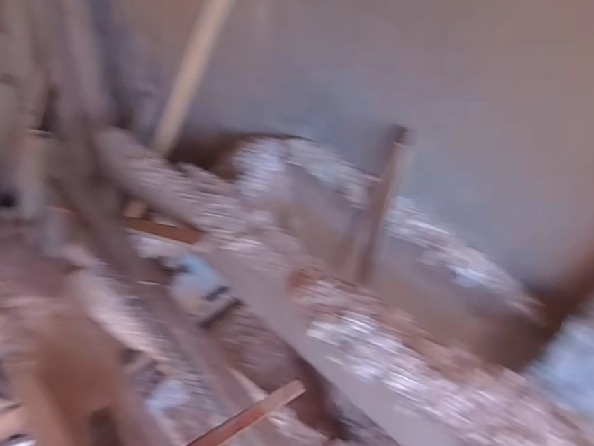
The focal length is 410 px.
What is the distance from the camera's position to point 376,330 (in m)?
0.61

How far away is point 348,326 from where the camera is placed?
24.10 inches

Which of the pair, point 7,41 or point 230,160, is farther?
point 7,41

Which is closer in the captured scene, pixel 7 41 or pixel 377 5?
pixel 377 5

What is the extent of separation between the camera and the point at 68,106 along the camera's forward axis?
1.24 m

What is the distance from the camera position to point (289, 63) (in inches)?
37.06

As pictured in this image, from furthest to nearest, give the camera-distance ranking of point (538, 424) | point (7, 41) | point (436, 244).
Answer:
point (7, 41) > point (436, 244) > point (538, 424)

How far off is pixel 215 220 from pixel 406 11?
66.2 cm

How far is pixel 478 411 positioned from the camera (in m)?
0.55

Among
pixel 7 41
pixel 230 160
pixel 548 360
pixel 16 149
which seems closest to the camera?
pixel 548 360

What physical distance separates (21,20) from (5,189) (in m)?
0.61

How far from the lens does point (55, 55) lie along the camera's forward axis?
1181 mm

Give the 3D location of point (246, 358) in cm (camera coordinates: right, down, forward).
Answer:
(-15.0, 39.9, 121.5)

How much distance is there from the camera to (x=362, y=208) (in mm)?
843

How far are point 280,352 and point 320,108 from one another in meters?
0.72

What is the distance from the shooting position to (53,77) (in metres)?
1.21

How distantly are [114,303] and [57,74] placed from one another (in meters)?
0.76

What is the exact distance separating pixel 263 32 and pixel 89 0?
61.6 centimetres

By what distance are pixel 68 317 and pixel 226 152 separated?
65.4cm

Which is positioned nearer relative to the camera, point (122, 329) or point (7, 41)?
point (122, 329)

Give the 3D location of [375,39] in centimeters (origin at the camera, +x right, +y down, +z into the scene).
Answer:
(18.7, -43.8, 98.1)

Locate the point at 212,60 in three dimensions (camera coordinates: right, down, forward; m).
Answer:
(-0.185, -0.355, 0.900)

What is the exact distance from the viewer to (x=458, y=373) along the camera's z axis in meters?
0.59
